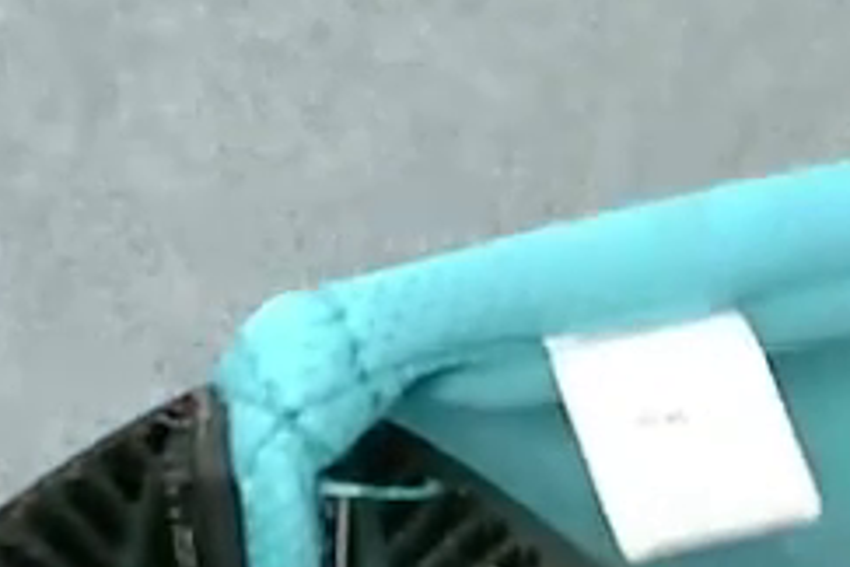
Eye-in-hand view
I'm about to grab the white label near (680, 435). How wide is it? 1.7 centimeters.
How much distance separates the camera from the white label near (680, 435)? 12.8 centimeters.
